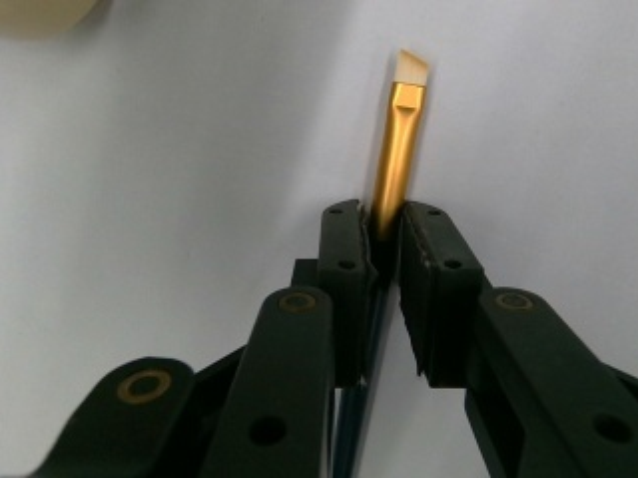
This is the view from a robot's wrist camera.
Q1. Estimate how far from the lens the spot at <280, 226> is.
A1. 4.2 in

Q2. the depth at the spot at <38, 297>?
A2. 4.6 in

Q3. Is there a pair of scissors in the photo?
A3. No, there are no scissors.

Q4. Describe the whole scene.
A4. A black two-fingered gripper reaches in from the bottom of the view and closes around a thin brush with a dark handle, a gold metal collar and pale slanted bristles. The surface beneath is plain and whitish-grey. Part of a pale, rounded object shows in the top left corner.

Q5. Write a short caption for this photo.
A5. Robot gripper holding a slim angled brush

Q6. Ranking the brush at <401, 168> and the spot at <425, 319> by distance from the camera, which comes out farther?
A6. the brush at <401, 168>

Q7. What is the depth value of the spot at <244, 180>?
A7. 4.1 in

